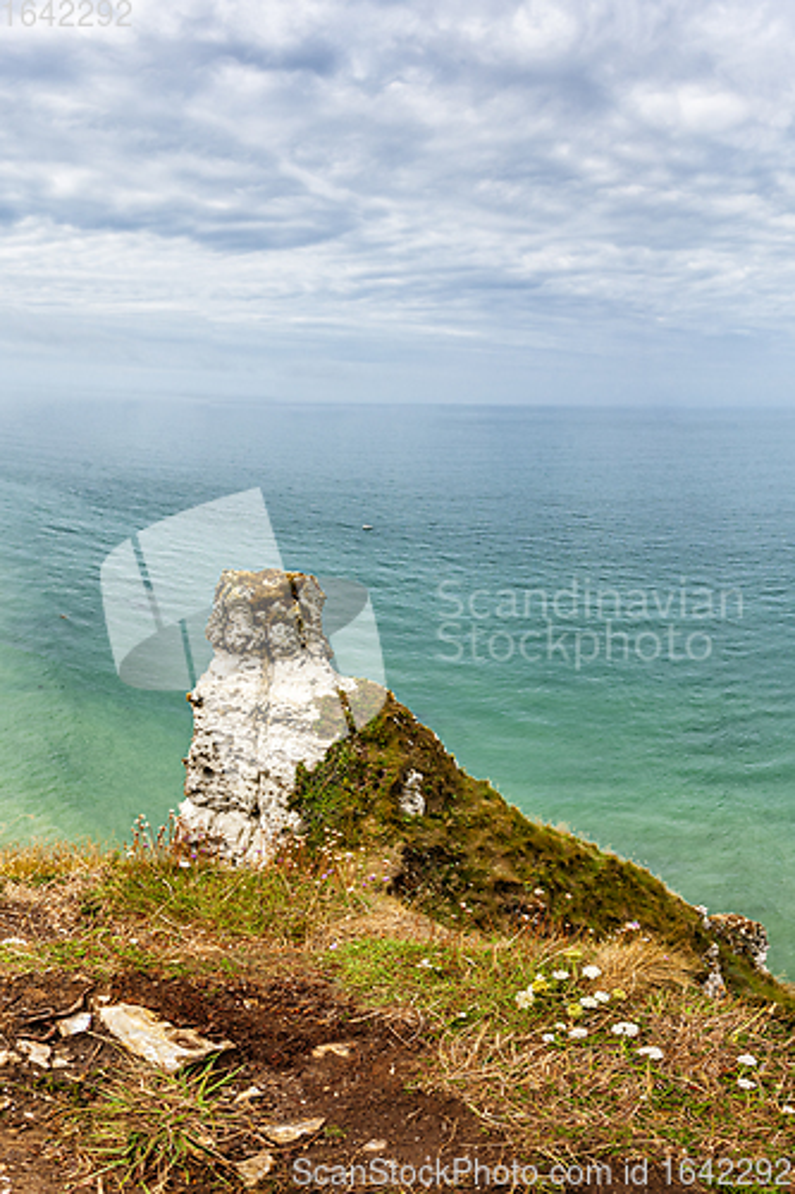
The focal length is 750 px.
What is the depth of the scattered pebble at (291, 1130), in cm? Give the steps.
Endpoints: (259, 1131), (324, 1121)
Real span ≈ 35.5 cm
Span in the image = √((324 - 259)² + (1131 - 1121)²) = 66 px
Depth = focal length × real span / span in the image = 750 × 35.5 / 66 = 403.4 cm
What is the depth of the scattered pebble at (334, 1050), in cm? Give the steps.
Endpoints: (312, 1050), (350, 1049)
Real span ≈ 24.0 cm
Span in the image = √((350 - 312)² + (1050 - 1049)²) = 38 px
Depth = focal length × real span / span in the image = 750 × 24.0 / 38 = 473.7 cm
